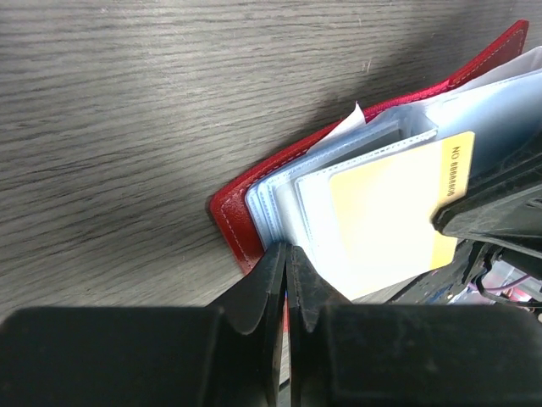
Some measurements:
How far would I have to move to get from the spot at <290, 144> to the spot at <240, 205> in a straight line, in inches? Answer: 1 in
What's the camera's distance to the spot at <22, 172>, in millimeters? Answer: 82 mm
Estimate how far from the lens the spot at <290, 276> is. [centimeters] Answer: 11 cm
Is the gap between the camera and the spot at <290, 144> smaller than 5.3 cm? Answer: no
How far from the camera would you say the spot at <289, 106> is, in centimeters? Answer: 12 cm
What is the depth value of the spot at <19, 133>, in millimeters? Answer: 79 mm
